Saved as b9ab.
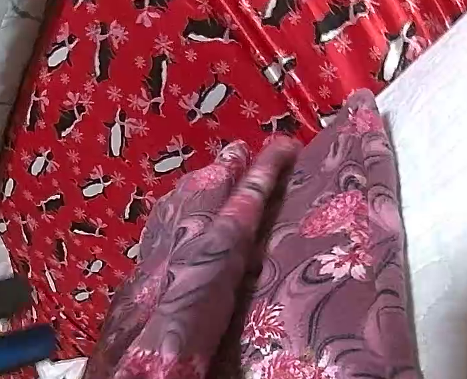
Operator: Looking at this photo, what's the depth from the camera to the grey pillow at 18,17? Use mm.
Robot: ~342 millimeters.
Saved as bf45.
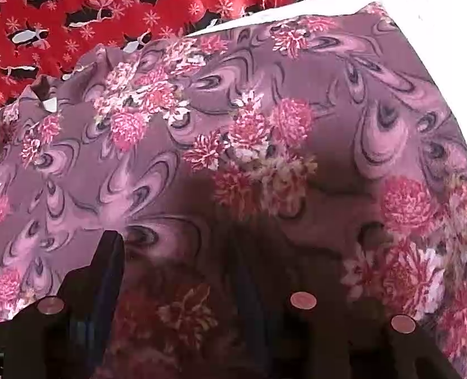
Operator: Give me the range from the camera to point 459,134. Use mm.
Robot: ~104 millimeters.
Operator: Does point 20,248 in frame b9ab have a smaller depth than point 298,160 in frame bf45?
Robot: No.
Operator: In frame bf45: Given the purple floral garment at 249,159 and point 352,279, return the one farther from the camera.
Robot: The purple floral garment at 249,159.
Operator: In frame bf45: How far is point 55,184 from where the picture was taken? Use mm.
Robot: ~170 millimeters.
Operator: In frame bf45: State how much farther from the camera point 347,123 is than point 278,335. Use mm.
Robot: ~52 millimeters.
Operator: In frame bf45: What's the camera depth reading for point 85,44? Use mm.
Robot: ~324 millimeters.
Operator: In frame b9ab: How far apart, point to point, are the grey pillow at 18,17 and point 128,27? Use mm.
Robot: ~114 millimeters.
